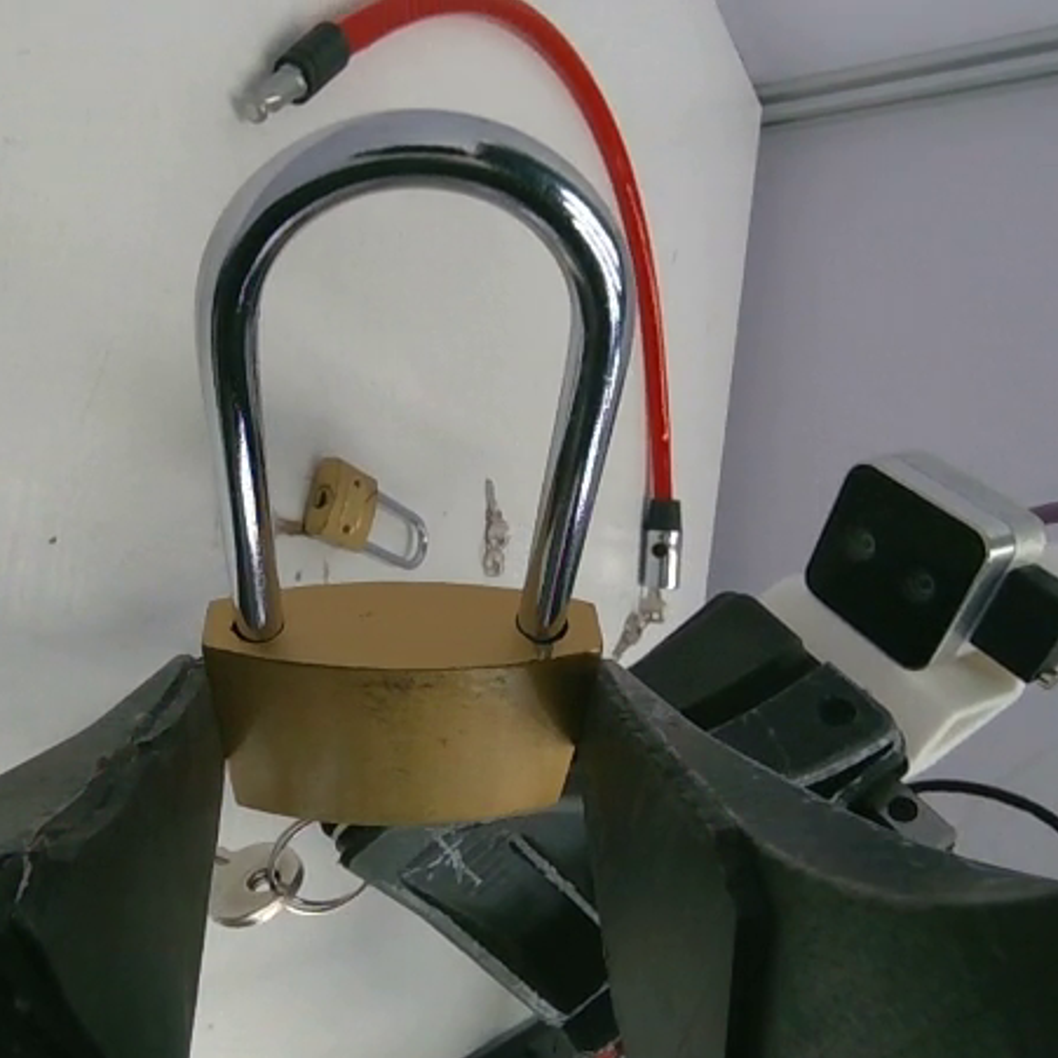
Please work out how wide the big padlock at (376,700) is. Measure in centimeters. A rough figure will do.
That'd be about 5 centimeters.
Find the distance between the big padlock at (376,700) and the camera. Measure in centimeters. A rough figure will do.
12 centimeters or so.
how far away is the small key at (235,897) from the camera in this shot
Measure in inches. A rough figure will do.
Somewhere near 7 inches.
